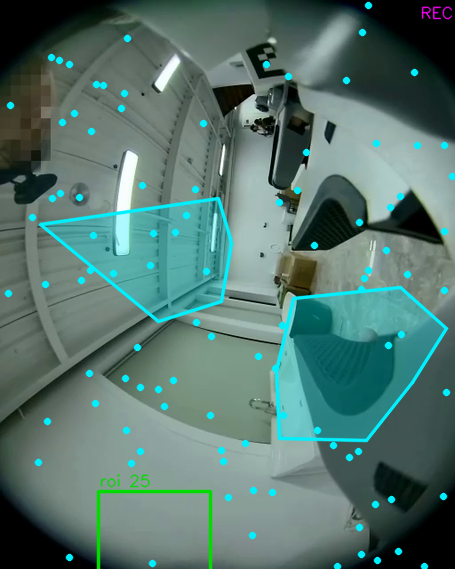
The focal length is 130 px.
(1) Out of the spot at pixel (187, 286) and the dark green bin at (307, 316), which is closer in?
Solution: the dark green bin at (307, 316)
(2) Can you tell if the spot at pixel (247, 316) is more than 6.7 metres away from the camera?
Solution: nope
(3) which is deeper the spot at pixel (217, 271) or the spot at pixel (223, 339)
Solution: the spot at pixel (217, 271)
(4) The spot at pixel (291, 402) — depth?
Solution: 0.80 metres
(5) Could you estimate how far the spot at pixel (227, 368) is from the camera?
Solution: 1.44 metres
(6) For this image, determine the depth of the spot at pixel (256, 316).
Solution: 2.81 metres
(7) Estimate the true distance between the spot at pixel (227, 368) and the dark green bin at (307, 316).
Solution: 1.10 metres
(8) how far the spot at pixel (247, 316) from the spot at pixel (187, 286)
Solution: 1.57 metres
